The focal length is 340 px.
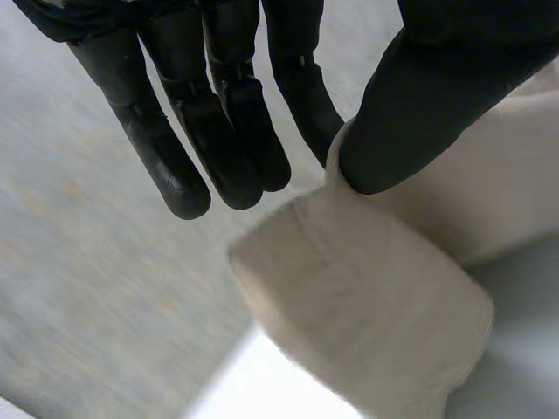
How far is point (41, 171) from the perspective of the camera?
0.57 metres

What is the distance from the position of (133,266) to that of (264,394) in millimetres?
322

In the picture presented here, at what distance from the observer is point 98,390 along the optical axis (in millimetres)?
583

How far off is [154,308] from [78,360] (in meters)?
0.15

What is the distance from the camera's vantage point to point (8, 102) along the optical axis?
0.56 m

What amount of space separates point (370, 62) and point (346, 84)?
75mm

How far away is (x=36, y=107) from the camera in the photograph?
0.57 metres

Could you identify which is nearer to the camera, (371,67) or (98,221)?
(98,221)

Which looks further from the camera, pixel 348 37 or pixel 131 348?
pixel 348 37

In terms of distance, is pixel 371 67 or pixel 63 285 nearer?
pixel 63 285

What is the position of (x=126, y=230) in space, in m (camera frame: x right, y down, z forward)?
(-0.270, 0.031, 0.598)

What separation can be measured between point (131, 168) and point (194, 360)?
14.30 inches

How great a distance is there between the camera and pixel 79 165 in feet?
1.91

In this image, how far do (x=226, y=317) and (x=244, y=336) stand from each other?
5.0 cm

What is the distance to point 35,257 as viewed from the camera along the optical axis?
565 mm

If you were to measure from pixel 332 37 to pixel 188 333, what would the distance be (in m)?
0.64

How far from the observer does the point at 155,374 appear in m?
0.60

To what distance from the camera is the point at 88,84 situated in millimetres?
589

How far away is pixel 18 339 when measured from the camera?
1.831ft

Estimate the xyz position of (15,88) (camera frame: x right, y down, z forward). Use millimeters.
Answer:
(-440, -206, 564)

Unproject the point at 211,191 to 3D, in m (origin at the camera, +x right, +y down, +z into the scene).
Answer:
(-0.126, -0.038, 0.632)
